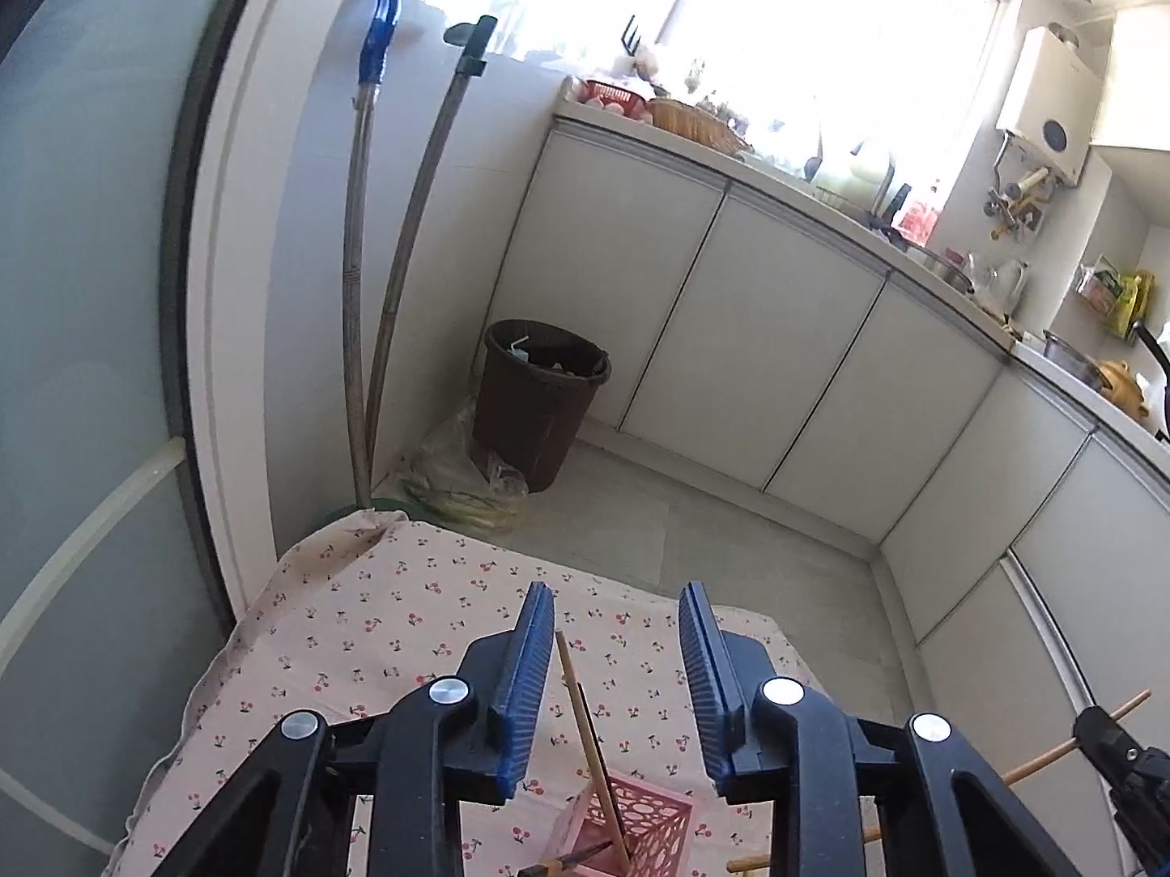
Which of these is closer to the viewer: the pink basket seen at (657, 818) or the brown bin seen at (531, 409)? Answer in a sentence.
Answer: In the comparison between the pink basket seen at (657, 818) and the brown bin seen at (531, 409), the closer to the camera is the pink basket.
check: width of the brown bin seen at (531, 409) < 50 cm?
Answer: yep
